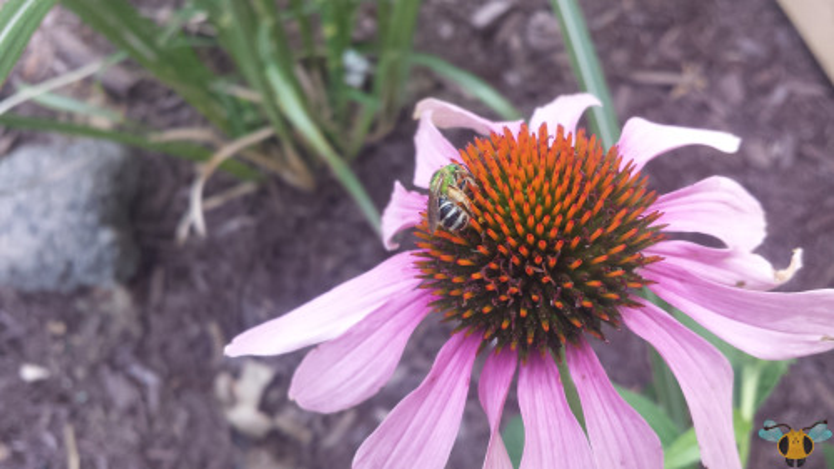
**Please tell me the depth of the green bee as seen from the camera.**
Approximately 14.2 centimetres.

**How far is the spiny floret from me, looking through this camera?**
Approximately 14.1 centimetres.

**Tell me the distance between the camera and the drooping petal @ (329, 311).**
Approximately 14.5 centimetres.

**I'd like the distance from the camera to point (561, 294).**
Approximately 13.9 centimetres.

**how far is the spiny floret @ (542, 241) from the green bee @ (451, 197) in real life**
Approximately 1.5 centimetres.

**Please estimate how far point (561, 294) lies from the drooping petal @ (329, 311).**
Approximately 3.6 centimetres.

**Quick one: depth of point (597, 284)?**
Approximately 13.6 centimetres.

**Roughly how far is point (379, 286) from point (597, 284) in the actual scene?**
Approximately 3.5 centimetres.

